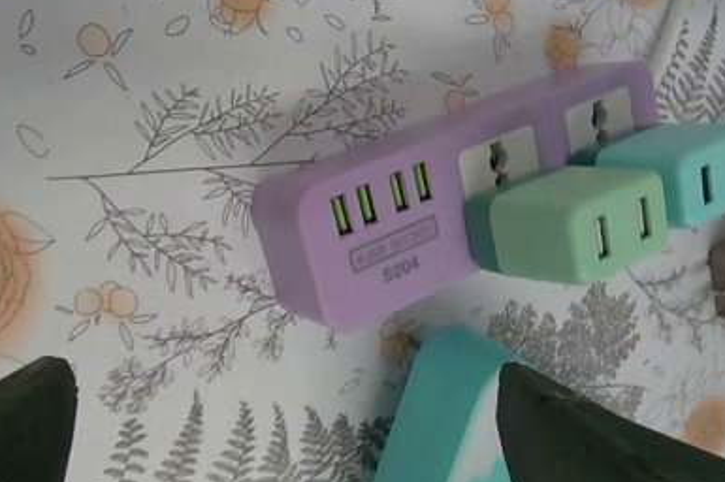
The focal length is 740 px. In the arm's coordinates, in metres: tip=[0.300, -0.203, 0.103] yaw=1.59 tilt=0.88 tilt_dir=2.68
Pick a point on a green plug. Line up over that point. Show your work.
Green plug: pixel (567, 228)
Going straight down, the gripper lands at: (142, 310)
Gap right in the image ≈ 0.100 m
Gap up in the image ≈ 0.026 m
Image right, in the arm's axes = (cos(yaw), sin(yaw)) = (cos(1.59), sin(1.59)) = (-0.019, 1.000)
Image up, in the arm's axes = (-sin(yaw), cos(yaw)) = (-1.000, -0.019)
Move = gap right × image right + gap up × image up = 0.100 × (-0.019, 1.000) + 0.026 × (-1.000, -0.019) = (-0.028, 0.100) m
Target = tip + move = (0.300, -0.203) + (-0.028, 0.100) = (0.272, -0.103) m
Length of the move = √((-0.028)² + 0.100²) = 0.104 m
Lined up before the move (within 0.02 m)? 0.104 ≥ 0.02, so no
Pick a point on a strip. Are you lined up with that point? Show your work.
Strip: pixel (383, 224)
Going straight down, the gripper lands at: (142, 310)
Gap right in the image ≈ 0.068 m
Gap up in the image ≈ 0.027 m
Image right, in the arm's axes = (cos(yaw), sin(yaw)) = (cos(1.59), sin(1.59)) = (-0.019, 1.000)
Image up, in the arm's axes = (-sin(yaw), cos(yaw)) = (-1.000, -0.019)
Move = gap right × image right + gap up × image up = 0.068 × (-0.019, 1.000) + 0.027 × (-1.000, -0.019) = (-0.028, 0.067) m
Target = tip + move = (0.300, -0.203) + (-0.028, 0.067) = (0.272, -0.136) m
Length of the move = √((-0.028)² + 0.067²) = 0.073 m
Lined up (within 0.02 m)? 0.073 ≥ 0.02, so no
